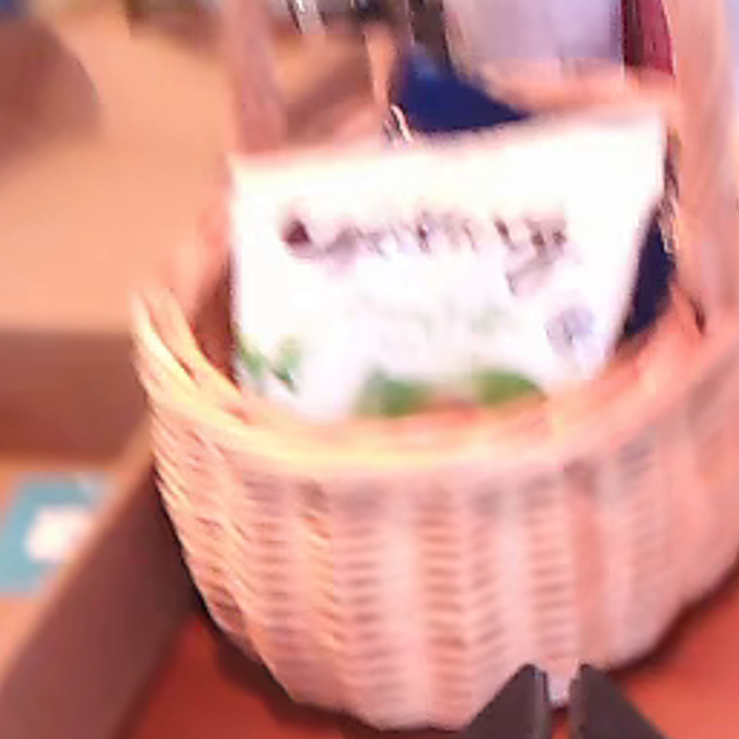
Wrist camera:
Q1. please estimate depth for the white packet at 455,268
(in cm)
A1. 33.8 cm or so.

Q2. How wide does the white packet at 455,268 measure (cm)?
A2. 7.3 cm

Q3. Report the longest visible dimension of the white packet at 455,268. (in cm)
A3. 10.7 cm or so.

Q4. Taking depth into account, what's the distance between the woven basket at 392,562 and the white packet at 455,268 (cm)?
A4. Looks like 7.9 cm.

